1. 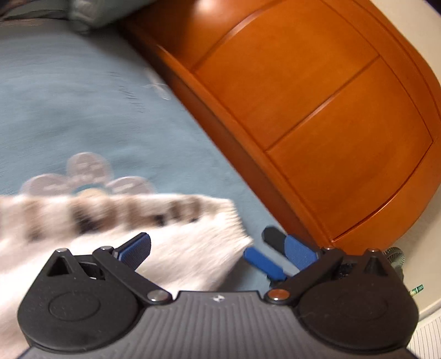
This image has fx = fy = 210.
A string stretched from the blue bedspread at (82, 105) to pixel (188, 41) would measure 0.310 meters.
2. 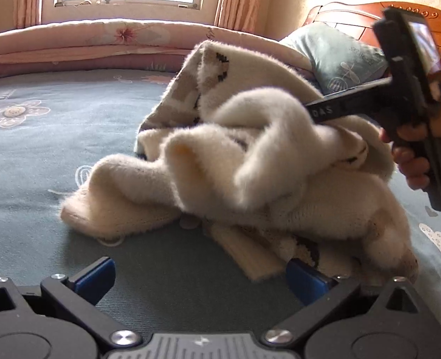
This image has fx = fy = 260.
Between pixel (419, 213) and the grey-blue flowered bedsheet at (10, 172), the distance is 0.651 meters.
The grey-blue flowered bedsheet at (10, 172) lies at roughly 0.258 meters from the camera.
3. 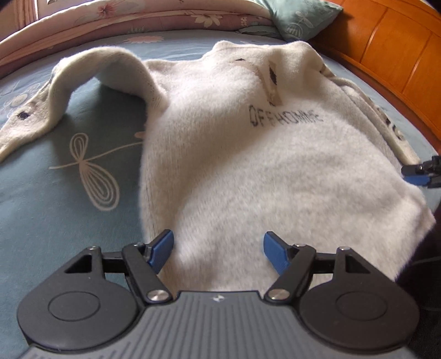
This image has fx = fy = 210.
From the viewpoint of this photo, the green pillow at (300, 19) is 0.721 meters away.
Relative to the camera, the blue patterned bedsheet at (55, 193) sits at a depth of 0.172 meters.
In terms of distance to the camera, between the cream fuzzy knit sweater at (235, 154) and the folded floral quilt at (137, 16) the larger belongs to the folded floral quilt.
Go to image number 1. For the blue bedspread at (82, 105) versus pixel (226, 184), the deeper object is pixel (226, 184).
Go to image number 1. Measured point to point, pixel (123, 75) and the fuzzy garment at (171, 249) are 0.354 meters apart.
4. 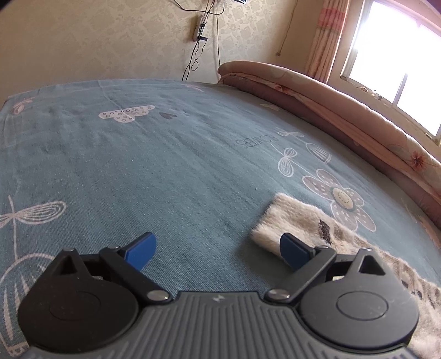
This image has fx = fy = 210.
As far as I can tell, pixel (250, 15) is 1.349 meters from the camera.
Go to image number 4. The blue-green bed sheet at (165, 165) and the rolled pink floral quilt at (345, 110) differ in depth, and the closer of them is the blue-green bed sheet.
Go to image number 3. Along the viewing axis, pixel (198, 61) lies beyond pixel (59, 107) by 0.183 meters.
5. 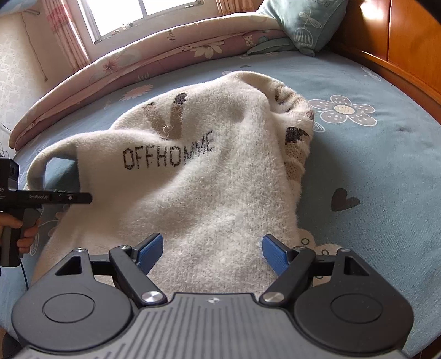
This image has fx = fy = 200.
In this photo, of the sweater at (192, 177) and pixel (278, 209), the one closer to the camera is pixel (278, 209).
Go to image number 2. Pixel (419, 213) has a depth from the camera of 0.383 meters.
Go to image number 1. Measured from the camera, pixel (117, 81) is 0.320 meters away.
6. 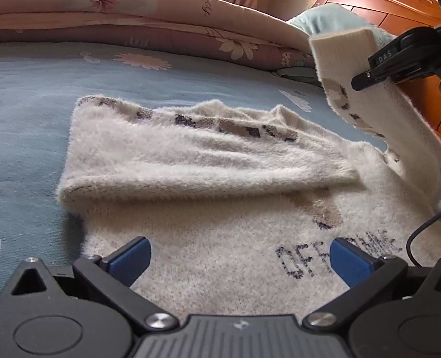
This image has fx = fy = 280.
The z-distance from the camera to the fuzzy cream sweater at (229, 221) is 0.224 meters.
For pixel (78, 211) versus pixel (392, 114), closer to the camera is pixel (78, 211).
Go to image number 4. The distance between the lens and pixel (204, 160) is 0.309 meters.
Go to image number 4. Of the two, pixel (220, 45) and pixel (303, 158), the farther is pixel (220, 45).
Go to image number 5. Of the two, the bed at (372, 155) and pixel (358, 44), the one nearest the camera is the bed at (372, 155).
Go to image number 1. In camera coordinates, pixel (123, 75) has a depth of 0.343 meters.
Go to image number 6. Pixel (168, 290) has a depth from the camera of 0.156 meters.
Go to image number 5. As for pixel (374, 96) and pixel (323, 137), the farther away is pixel (374, 96).
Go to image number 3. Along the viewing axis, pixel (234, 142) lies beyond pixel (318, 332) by 0.192 meters.
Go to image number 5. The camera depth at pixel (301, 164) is 0.230 meters.
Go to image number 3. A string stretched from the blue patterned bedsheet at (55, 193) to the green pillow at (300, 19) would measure 1.159 meters.
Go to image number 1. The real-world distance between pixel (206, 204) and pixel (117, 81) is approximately 0.288 meters.
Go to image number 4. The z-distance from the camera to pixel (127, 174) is 0.236 meters.
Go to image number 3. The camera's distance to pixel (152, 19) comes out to 0.637 meters.
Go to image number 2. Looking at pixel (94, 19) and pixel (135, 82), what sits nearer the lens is pixel (135, 82).
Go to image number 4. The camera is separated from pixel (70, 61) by 0.763 meters.
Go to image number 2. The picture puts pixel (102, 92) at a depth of 0.589 meters.
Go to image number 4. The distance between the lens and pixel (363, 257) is 0.071 meters.
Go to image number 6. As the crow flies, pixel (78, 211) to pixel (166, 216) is 0.068 meters.
